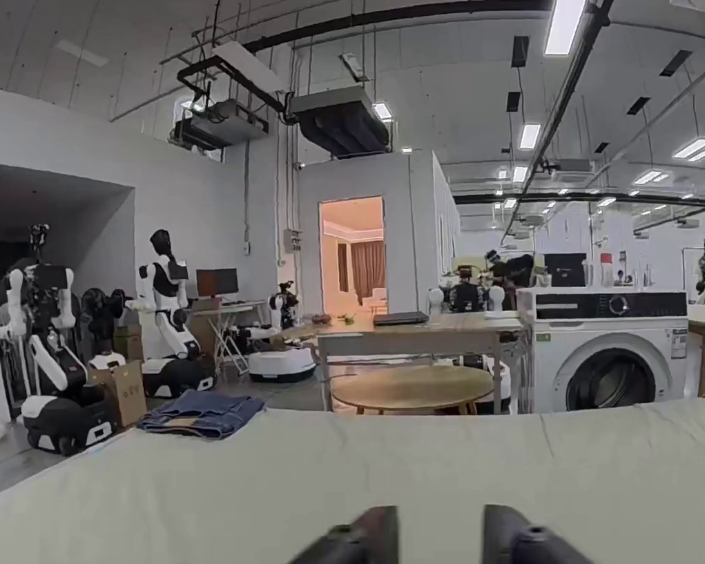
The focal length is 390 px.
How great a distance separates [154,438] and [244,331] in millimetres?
3261

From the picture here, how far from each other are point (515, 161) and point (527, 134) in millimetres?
1505

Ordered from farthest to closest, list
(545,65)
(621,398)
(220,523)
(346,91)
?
1. (545,65)
2. (346,91)
3. (621,398)
4. (220,523)

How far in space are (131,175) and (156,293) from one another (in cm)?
200.6

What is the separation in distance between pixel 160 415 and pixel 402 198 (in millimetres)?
5805

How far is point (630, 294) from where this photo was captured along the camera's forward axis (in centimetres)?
108.5

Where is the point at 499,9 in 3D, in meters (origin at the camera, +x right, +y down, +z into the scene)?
(1.276, -2.787, 3.172)

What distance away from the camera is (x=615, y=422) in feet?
2.22

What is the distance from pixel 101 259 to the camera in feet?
15.37

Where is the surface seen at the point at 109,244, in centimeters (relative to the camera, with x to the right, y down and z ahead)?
(-320.2, -57.4, 463.1)

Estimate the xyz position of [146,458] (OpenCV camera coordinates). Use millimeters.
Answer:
(-440, 335, 693)

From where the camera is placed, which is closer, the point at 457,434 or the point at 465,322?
the point at 457,434

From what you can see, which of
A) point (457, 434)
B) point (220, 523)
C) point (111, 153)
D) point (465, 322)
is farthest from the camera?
point (111, 153)

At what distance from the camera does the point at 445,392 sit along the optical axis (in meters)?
1.56

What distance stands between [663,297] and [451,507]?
44.06 inches

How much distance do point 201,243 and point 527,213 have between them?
6.07 meters

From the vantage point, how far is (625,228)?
637.4cm

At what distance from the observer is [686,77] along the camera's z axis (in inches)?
212.29

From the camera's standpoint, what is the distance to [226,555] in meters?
0.39

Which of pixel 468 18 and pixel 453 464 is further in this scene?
pixel 468 18

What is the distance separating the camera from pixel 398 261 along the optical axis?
632.2 centimetres

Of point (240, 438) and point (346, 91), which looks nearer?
point (240, 438)

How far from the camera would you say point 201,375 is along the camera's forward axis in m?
3.48
